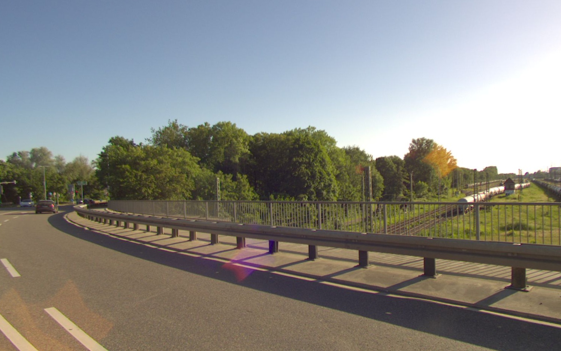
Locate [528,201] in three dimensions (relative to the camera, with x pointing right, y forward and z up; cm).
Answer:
(496, 718, -51)

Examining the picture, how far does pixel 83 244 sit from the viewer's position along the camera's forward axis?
1284 centimetres

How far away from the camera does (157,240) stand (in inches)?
500

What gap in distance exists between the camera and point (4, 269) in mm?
8413

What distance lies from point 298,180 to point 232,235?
69509 millimetres

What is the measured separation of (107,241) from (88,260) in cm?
456

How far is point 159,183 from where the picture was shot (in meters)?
57.8

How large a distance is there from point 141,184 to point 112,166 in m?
12.3

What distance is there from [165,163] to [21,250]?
53.0m

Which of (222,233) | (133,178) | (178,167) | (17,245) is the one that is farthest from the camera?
(178,167)

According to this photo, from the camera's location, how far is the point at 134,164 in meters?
66.6

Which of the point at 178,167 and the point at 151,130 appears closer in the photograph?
the point at 178,167

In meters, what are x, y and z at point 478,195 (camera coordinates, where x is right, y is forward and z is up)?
(35.06, 64.13, -3.30)

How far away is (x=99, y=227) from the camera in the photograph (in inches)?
781

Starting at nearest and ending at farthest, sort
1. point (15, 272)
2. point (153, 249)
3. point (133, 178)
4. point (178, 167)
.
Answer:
1. point (15, 272)
2. point (153, 249)
3. point (133, 178)
4. point (178, 167)

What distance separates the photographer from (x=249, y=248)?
9.83 m

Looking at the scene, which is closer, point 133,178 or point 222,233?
point 222,233

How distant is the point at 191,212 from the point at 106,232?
3653 mm

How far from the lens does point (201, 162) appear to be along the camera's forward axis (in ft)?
260

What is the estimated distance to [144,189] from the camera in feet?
183

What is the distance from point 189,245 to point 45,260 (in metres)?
3.56

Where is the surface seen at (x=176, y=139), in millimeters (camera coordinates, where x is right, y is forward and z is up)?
(-21323, 78886, 7037)

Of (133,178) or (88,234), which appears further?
(133,178)
